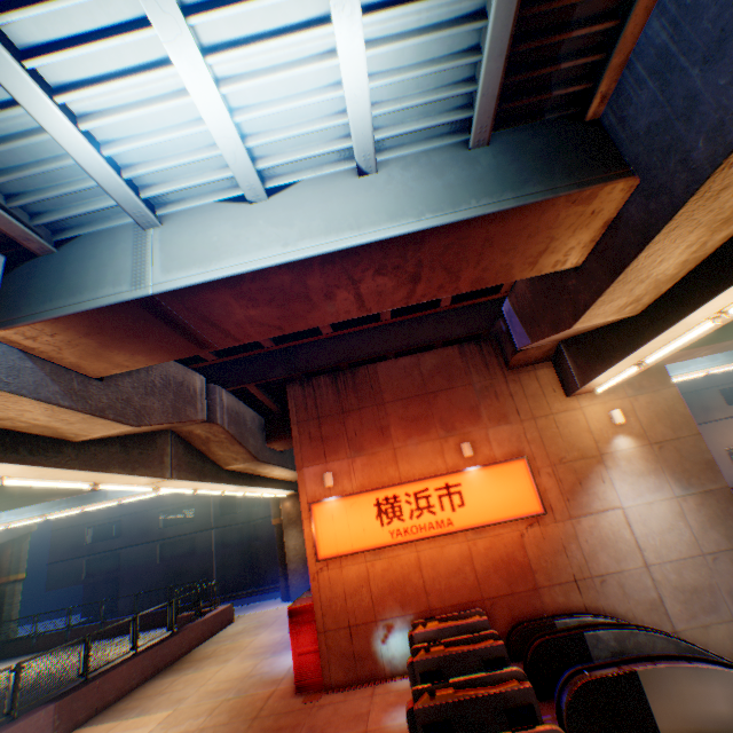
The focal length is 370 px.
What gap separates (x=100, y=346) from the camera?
6398 millimetres

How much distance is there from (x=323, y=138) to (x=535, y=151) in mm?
3177

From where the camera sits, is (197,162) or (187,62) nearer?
(187,62)

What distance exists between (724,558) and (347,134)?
13.8m

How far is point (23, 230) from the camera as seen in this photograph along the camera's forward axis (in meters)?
5.41

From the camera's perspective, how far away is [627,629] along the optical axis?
24.8 ft

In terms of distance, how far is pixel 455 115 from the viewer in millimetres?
5391

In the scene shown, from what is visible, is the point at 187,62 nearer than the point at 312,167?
Yes

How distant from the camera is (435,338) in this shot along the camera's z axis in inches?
511

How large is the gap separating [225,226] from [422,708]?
329 inches

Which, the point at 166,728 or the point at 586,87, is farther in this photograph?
the point at 166,728

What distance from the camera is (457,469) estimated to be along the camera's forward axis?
11.3 meters

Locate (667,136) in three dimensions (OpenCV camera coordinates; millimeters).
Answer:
(3714, -2837, 4527)

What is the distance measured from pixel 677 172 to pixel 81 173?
7.88m

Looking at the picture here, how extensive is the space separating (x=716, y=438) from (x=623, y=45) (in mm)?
41848

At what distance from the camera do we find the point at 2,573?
2527 cm

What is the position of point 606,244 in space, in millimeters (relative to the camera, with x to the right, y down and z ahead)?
(3959, -2012, 6047)

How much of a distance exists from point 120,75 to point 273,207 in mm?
2211

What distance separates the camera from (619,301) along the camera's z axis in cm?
695

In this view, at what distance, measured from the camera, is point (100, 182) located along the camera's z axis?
496 cm

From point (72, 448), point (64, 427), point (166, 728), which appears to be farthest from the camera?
point (166, 728)

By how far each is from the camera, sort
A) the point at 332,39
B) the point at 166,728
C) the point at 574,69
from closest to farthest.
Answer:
1. the point at 332,39
2. the point at 574,69
3. the point at 166,728

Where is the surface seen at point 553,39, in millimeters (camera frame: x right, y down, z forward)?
(2383, -4161, 4664)
